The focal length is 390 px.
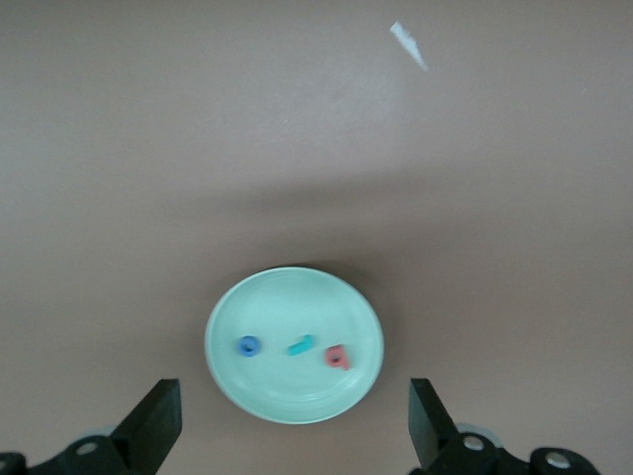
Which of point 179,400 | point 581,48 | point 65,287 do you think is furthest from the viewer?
point 65,287

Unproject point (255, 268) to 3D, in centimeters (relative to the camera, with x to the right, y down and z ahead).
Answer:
(-6.9, 3.6, 44.0)

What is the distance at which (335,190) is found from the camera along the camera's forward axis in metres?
0.416

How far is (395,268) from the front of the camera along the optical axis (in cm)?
43.5

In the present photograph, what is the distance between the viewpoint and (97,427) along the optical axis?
495 mm

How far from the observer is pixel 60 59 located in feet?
1.287

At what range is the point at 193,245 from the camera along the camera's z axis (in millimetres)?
435

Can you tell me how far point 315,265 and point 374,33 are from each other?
0.809 ft

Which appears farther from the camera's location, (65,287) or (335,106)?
(65,287)

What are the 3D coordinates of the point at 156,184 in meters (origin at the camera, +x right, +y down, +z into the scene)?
(-0.173, -0.058, 0.419)

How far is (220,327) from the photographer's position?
44.1 centimetres

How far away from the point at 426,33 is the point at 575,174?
8.45 inches

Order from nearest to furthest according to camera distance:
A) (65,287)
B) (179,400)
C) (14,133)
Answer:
(179,400) → (14,133) → (65,287)

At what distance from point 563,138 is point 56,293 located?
59.0 cm

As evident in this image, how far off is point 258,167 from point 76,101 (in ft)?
0.652

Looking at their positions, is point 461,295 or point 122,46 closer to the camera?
point 122,46

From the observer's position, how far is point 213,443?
0.497 m

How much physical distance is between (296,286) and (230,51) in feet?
0.835

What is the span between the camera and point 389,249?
1.409ft

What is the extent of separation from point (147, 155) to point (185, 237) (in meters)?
0.097

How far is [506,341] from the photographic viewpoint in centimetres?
45.2

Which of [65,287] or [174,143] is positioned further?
[65,287]

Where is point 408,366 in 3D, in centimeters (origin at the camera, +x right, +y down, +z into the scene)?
(11.1, 15.6, 46.3)
